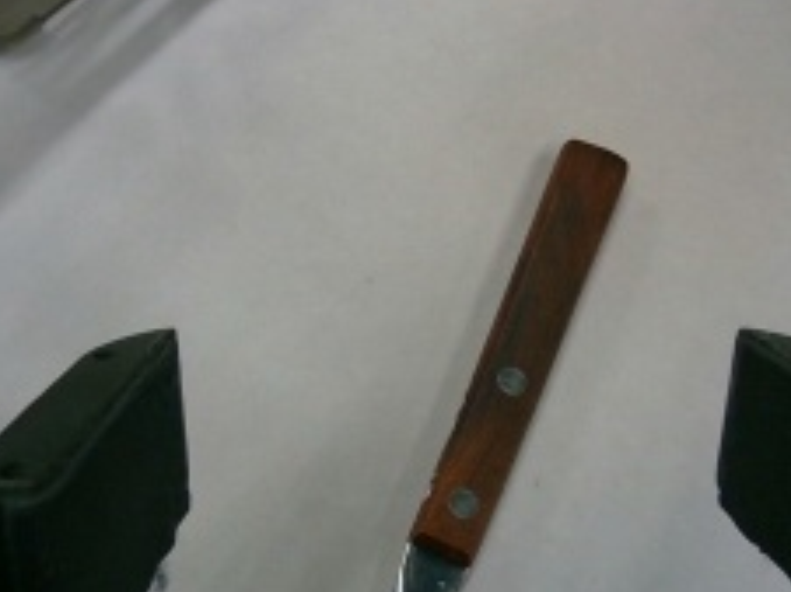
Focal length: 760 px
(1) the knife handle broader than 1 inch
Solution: Nope.
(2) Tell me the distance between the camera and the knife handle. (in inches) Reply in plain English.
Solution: Approximately 6.8 inches.
